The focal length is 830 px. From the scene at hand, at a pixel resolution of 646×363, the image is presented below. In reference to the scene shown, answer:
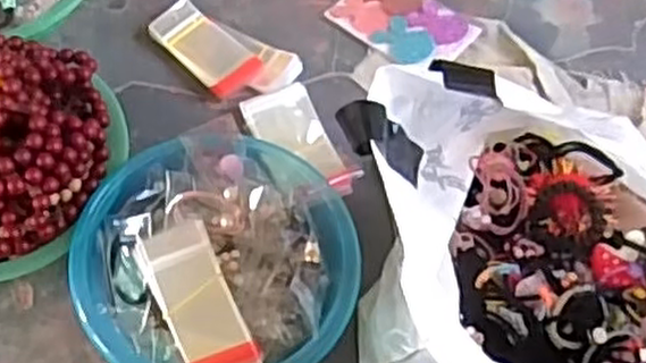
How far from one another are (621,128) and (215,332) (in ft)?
1.023

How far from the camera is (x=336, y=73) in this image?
2.790 feet

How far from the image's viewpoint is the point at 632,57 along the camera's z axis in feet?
2.958

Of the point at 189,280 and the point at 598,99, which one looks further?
the point at 598,99

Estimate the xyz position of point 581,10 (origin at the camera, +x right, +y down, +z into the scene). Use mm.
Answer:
(273, -184, 934)

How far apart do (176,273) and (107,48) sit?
33.3 centimetres

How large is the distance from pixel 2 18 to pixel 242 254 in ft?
1.145

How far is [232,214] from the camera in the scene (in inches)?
25.93

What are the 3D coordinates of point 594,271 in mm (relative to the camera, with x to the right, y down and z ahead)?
(206, 69, 679)

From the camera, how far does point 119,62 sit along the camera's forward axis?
0.850m

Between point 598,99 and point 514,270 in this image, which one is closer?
point 514,270

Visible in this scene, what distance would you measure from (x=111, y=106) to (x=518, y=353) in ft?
1.295

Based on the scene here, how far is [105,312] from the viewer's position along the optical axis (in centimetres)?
64.2

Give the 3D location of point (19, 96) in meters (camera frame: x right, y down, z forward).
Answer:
(-0.245, -0.068, 0.647)

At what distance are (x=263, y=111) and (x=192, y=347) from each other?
273mm

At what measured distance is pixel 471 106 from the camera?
2.120 feet

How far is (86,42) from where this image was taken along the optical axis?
861 millimetres

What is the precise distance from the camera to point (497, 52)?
0.884 metres

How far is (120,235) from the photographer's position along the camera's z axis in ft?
2.210

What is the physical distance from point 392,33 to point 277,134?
0.177 meters
